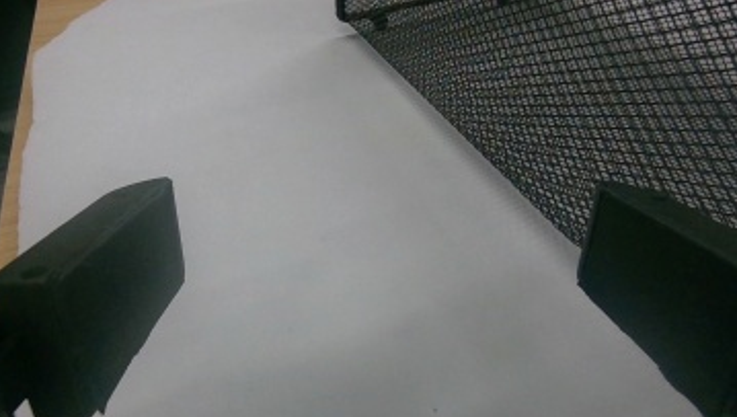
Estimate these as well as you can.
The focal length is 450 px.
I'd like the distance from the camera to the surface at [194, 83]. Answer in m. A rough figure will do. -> about 0.26 m
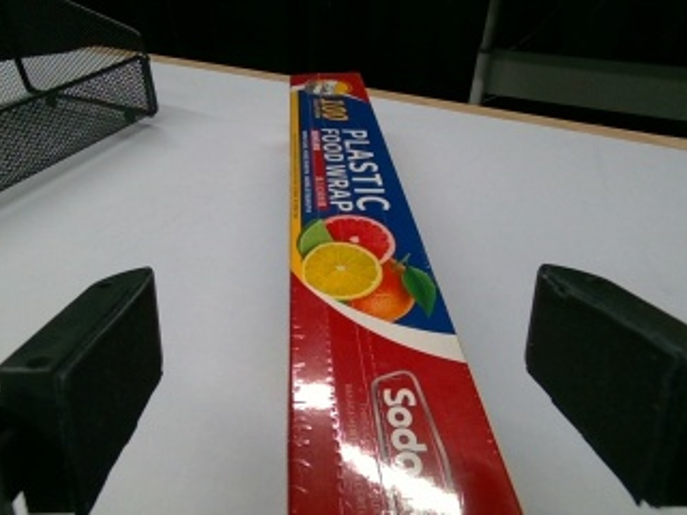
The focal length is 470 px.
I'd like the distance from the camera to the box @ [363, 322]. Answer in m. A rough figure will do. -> about 0.15 m
